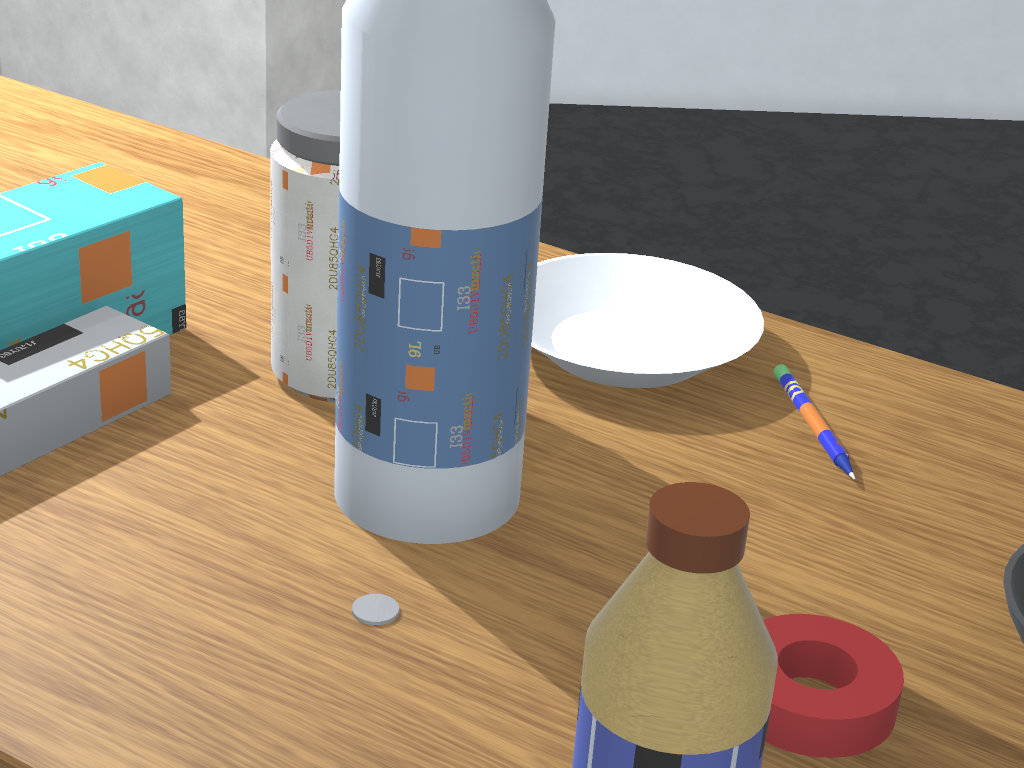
[INFO] z offset the surface at (449,302) from the bottle seen at (680,647) (centimetres): 22.3
[INFO] true distance the plate seen at (639,319) to the pen seen at (813,419) (centimetres): 13.8
[INFO] closer one (the surface at (230,497), the plate seen at (639,319)): surface at (230,497)
[INFO] viewer distance to the surface at (861,64) (centimetres): 367.8
[INFO] farther one between the pen seen at (813,419) and the coin seen at (375,609): pen
[INFO] nearest to cam (the surface at (628,375)|the surface at (828,234)): surface at (628,375)
[INFO] camera depth of the surface at (727,68) (centimetres): 366.4
[INFO] camera depth of the surface at (829,744) (centimetres): 70.0
